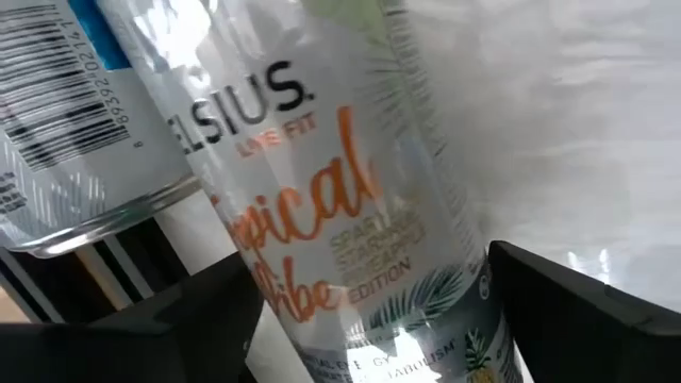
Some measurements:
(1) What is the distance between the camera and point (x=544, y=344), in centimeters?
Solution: 7.8 centimeters
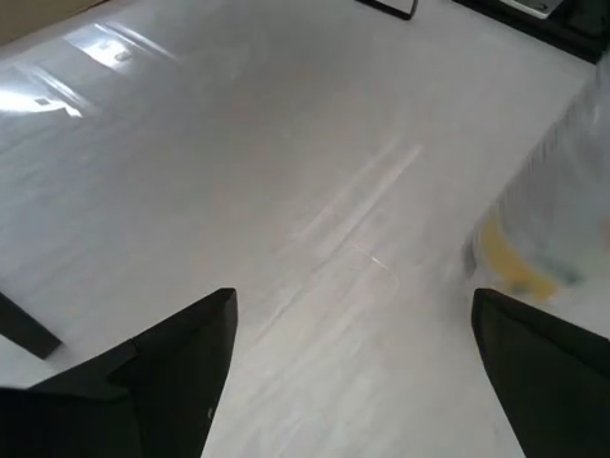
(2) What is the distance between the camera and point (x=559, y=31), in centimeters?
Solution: 38.4 centimeters
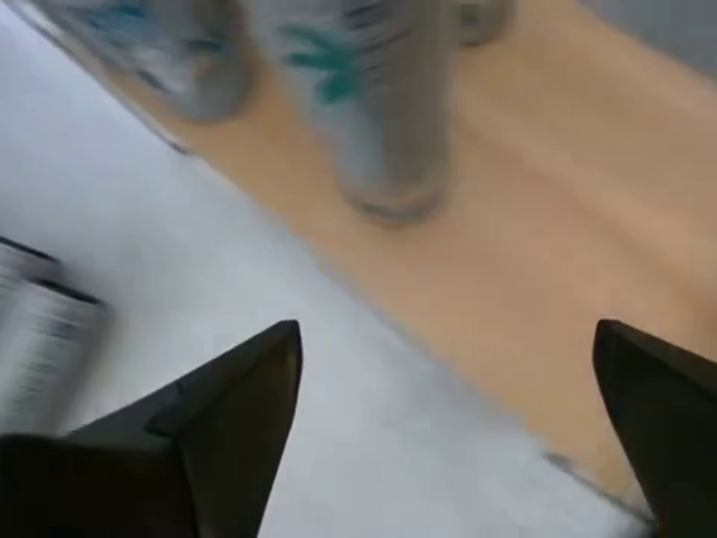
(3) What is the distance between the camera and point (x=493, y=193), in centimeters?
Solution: 23.0 centimeters
